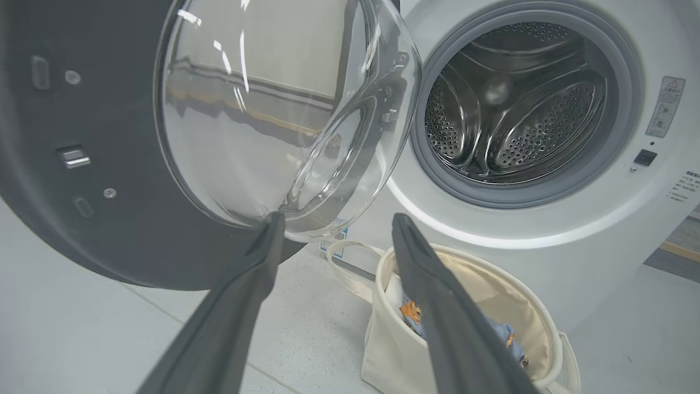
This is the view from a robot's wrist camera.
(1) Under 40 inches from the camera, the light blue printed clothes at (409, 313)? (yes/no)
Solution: yes
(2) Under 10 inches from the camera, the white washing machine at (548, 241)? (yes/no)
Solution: no
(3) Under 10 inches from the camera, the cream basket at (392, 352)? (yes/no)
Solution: no
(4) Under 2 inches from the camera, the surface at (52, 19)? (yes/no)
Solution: no
